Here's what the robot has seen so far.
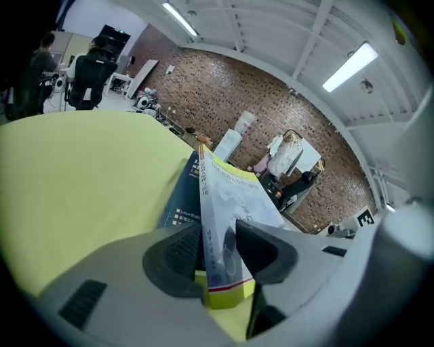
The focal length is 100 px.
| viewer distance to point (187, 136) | 2.00 metres |
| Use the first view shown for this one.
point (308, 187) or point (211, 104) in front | point (308, 187) |
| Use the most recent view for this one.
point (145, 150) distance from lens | 0.20 metres |
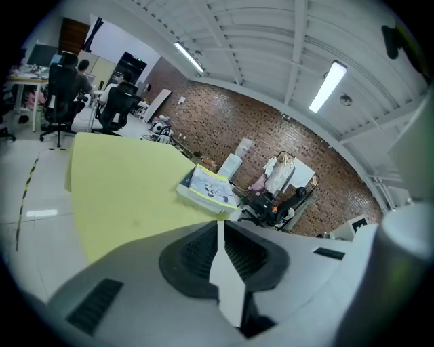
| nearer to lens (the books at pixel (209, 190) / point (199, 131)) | the books at pixel (209, 190) |
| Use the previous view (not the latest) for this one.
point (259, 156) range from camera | 2.22 metres |
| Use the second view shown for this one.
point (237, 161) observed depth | 2.28 metres |
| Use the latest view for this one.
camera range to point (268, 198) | 2.00 metres |
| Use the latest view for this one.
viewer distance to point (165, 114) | 3.52 metres |
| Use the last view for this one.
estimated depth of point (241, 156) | 2.38 metres |
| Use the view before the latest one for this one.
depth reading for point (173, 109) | 2.50 metres |
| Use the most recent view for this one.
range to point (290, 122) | 2.13 metres |
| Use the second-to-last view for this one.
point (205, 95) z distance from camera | 2.18 metres |
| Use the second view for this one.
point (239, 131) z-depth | 2.59 metres |
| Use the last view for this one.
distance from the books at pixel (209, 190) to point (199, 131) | 2.97 metres |
